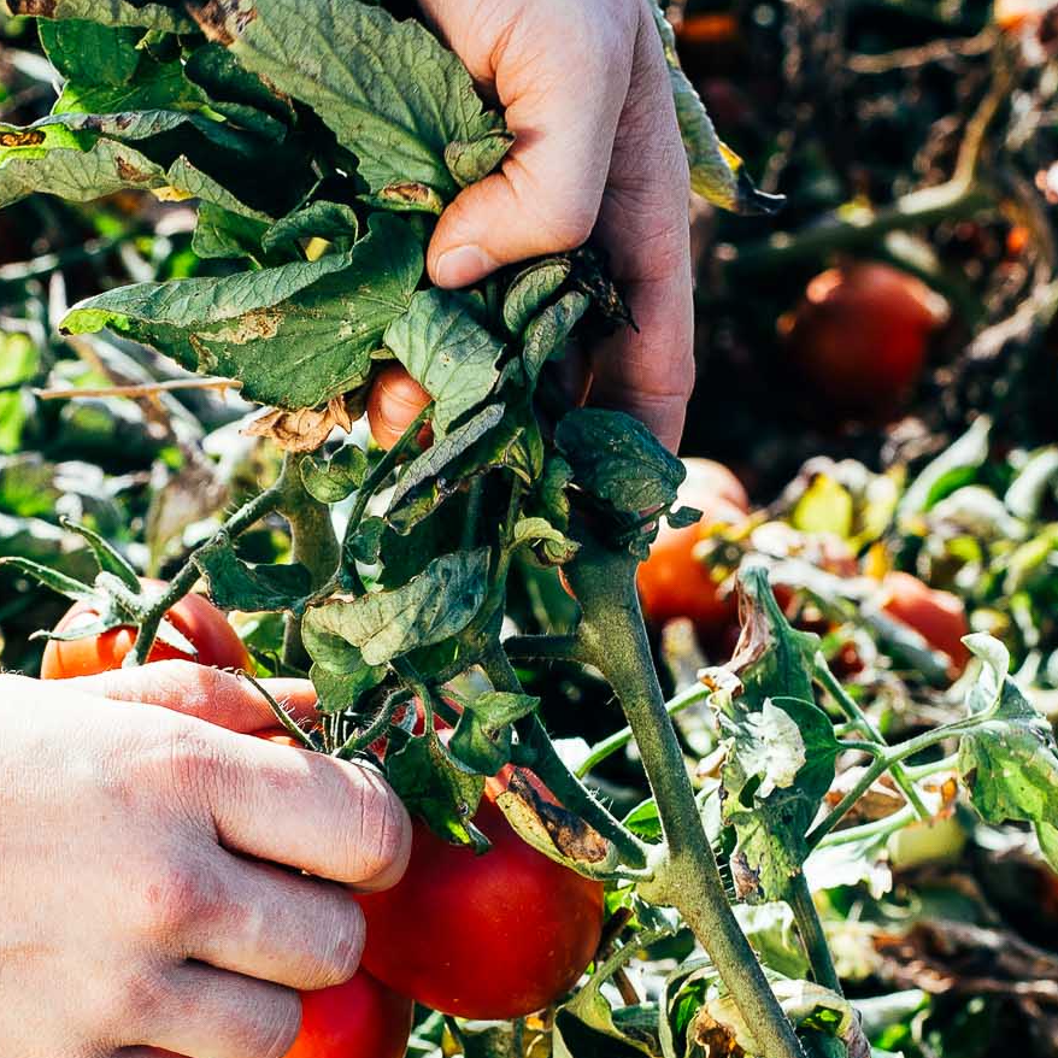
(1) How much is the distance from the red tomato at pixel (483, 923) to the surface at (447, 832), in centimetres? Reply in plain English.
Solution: Straight line: 2.4 cm.
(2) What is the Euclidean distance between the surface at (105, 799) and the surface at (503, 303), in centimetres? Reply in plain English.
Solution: Approximately 14.7 cm.
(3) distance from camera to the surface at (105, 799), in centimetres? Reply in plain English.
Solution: Roughly 67.7 cm.
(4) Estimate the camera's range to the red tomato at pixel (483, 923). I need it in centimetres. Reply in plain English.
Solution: Roughly 71.2 cm.
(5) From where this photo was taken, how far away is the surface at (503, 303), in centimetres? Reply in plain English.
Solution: Its depth is about 69.6 cm.
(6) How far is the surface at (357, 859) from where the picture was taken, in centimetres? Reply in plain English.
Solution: Roughly 69.1 cm.
